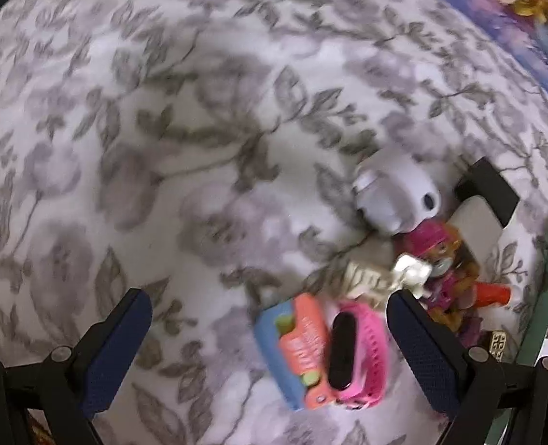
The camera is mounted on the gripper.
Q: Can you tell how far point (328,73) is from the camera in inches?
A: About 8.9 in.
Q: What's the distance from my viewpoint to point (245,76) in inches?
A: About 8.5 in.
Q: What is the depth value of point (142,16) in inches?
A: About 8.9 in.
